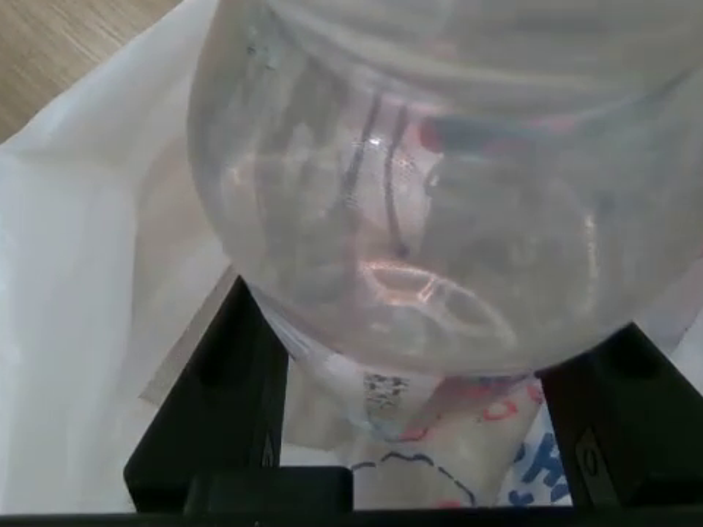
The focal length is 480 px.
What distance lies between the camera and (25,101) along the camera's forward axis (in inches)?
10.22

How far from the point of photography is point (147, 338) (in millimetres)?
207

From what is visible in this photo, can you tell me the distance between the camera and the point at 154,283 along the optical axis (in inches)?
8.33

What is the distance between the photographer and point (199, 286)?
0.694ft

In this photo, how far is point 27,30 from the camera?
0.903 ft

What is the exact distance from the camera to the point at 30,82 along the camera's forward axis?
263 mm
